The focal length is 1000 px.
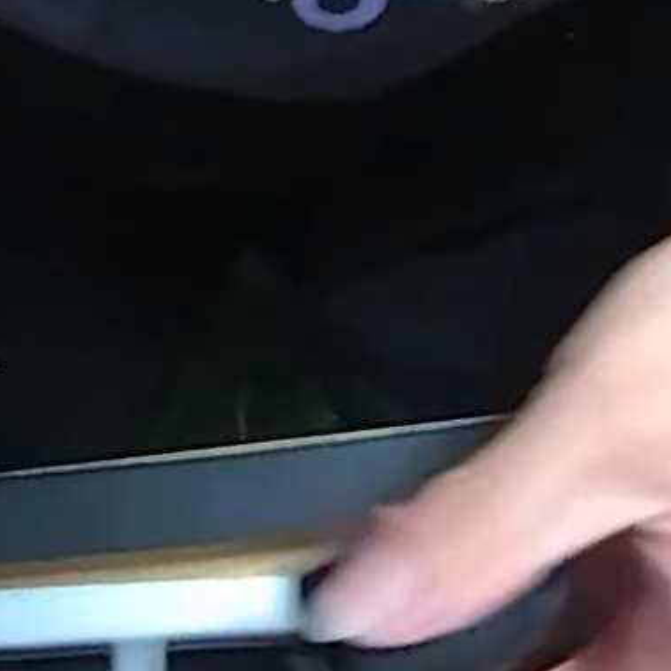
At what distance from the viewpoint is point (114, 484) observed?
28.2 cm

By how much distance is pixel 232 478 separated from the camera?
0.279 m

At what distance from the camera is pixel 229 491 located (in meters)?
0.277

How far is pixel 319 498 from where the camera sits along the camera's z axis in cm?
27.1

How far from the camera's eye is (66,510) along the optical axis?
0.912ft

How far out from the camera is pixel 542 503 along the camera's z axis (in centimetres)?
17.7

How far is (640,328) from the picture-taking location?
184 mm

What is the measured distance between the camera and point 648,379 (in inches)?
7.09
